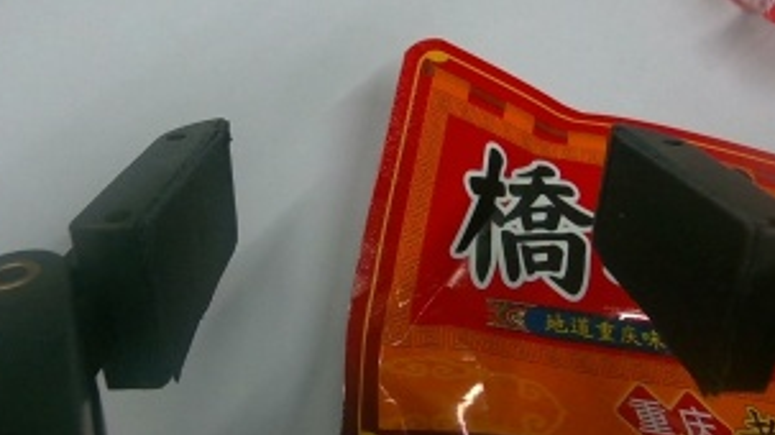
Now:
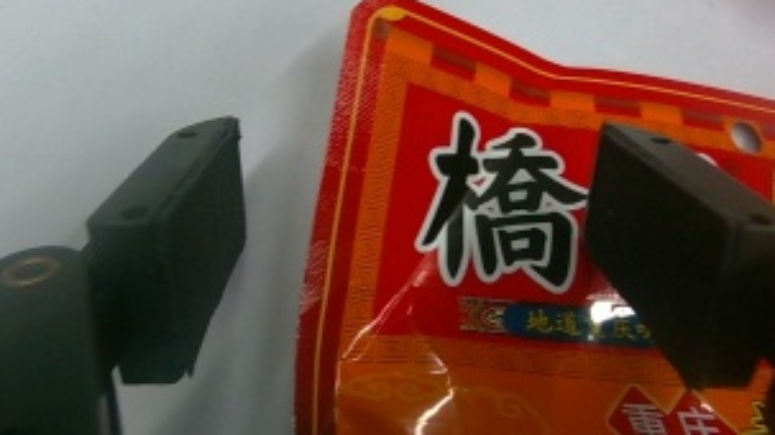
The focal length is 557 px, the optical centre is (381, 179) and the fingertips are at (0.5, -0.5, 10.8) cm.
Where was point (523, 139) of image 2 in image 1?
[543, 170]
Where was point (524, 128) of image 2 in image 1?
[545, 161]
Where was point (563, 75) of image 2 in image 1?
[579, 119]
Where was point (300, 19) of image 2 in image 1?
[353, 58]
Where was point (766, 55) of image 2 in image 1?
[758, 115]
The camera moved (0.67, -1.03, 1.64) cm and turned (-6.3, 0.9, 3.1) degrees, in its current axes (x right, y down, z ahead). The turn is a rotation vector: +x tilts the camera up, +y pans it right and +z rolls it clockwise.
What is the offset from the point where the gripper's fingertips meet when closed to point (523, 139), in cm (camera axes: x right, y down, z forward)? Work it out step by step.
Same point in image 1: (543, 170)
Lens distortion: small
With the camera's turn undone = (543, 170) rotated by (6.3, -0.9, -3.1) degrees = (533, 100)
Parallax in y = 100 − 139 = -39 px
Pixels from centre = 100 − 179 = -79 px
Depth = (focal length × move down − pixels from centre × move ahead) ÷ parallax = (557 × (-1.03) − (-79) × 1.64) ÷ (-39) = (-573.71 − (-129.56)) ÷ (-39) = -444.15 ÷ (-39) = 11.4 cm
Right of the camera = (x − centre x) × depth ÷ focal length = (523 − 381) × 11.4 ÷ 557 = 2.9 cm
Down from the camera = (y − centre y) × depth ÷ focal length = (139 − 179) × 11.4 ÷ 557 = -0.8 cm
From the fingertips = (right, down, depth) − fingertips = (2.9, -0.8, 11.4) − (0.5, -0.5, 10.8) = (2.4, -0.3, 0.6) cm
Would closing now pinch that exact spot? maybe
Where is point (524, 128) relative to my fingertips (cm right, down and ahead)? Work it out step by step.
Same point in image 1: (545, 161)
Lens distortion: small
With the camera's turn undone = (545, 161) rotated by (6.3, -0.9, -3.1) degrees = (534, 91)
Parallax in y = 91 − 128 = -37 px
Pixels from centre = 91 − 179 = -88 px
Depth = (focal length × move down − pixels from centre × move ahead) ÷ parallax = (557 × (-1.03) − (-88) × 1.64) ÷ (-37) = (-573.71 − (-144.32)) ÷ (-37) = -429.39 ÷ (-37) = 11.6 cm
Right of the camera = (x − centre x) × depth ÷ focal length = (524 − 381) × 11.6 ÷ 557 = 3.0 cm
Down from the camera = (y − centre y) × depth ÷ focal length = (128 − 179) × 11.6 ÷ 557 = -1.1 cm
From the fingertips = (right, down, depth) − fingertips = (3.0, -1.1, 11.6) − (0.5, -0.5, 10.8) = (2.5, -0.6, 0.8) cm
Would closing now pinch that exact spot? maybe
